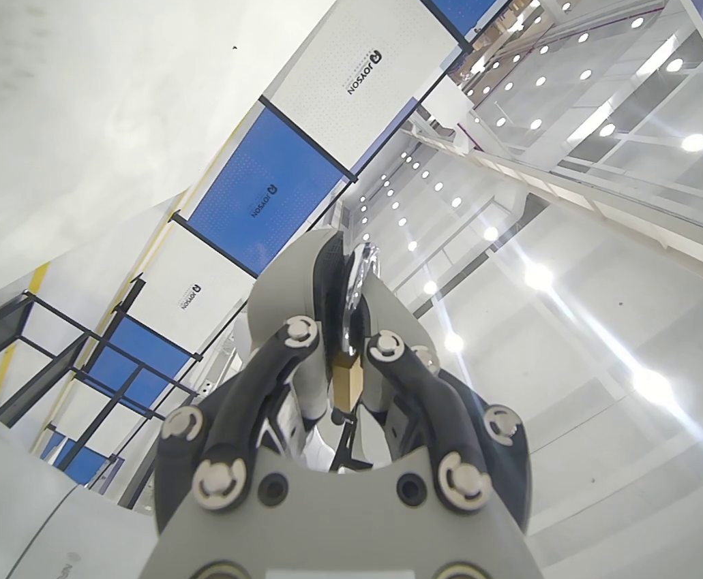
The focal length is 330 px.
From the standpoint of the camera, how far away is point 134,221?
2623 mm

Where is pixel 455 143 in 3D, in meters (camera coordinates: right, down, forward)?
(3.386, -4.731, 10.186)

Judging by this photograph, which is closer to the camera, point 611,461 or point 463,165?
point 611,461

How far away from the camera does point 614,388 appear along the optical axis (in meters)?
6.041

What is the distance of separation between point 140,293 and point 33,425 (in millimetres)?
2504

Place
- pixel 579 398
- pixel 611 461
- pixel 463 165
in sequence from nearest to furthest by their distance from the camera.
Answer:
pixel 611 461, pixel 579 398, pixel 463 165

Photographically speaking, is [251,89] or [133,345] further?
[133,345]

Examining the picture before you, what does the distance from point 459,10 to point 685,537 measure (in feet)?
24.778

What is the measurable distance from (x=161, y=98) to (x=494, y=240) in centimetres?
1002.2

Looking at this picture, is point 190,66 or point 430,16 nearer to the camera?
point 190,66

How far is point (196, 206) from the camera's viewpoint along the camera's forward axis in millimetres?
3271

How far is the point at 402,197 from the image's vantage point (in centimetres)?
1192.5

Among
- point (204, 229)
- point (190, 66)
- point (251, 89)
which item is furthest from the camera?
point (204, 229)

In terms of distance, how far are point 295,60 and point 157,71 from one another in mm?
2874

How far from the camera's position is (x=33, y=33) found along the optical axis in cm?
12.0

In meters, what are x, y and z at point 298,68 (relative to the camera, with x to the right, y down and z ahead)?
(-0.437, -1.833, 2.540)

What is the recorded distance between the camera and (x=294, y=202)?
316.3cm

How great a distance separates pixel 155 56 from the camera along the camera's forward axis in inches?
8.36

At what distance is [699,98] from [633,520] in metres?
8.270

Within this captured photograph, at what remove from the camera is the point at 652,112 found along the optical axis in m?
6.779

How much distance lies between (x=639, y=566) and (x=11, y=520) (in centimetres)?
782.8

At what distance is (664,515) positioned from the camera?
4.847 m

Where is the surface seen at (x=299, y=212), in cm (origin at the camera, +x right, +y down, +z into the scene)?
(-51.6, -76.7, 321.3)
